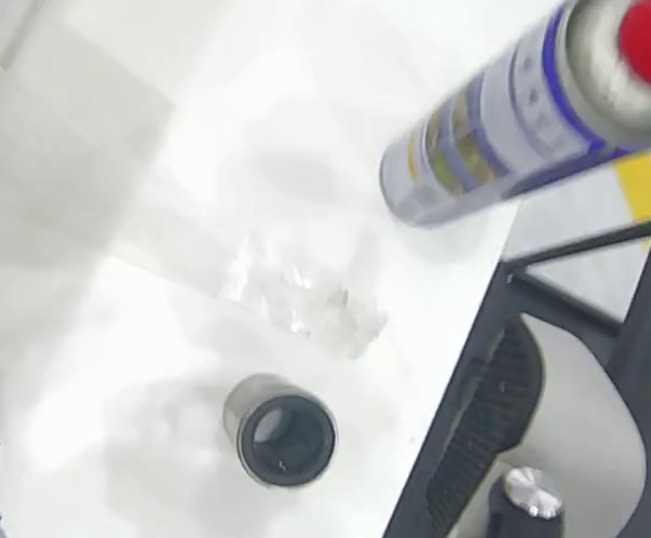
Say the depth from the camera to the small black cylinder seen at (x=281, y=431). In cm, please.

26.5 cm

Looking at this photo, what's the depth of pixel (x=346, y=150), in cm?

33.9 cm

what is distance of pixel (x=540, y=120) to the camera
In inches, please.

8.3 in

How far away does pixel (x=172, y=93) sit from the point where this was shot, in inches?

12.4 in

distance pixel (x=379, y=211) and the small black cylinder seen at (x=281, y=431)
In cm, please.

15.4 cm

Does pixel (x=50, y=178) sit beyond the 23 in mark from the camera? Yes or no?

no

